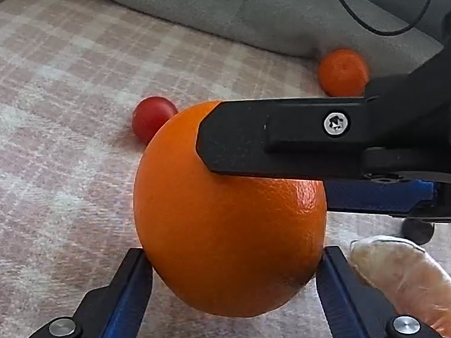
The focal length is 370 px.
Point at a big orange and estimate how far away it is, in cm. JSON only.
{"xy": [236, 246], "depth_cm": 9.7}
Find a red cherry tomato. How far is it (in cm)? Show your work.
Location: (153, 111)
Endpoints: (133, 132), (166, 99)
Size in pixels = √((166 - 133)² + (132 - 99)²) = 47 px
True size ≈ 2.4 cm
Depth = focal length · true size / size in pixels = 370 · 2.4 / 47 = 18.9 cm
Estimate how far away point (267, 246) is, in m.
0.099
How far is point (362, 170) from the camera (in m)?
0.071
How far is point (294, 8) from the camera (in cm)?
28.1
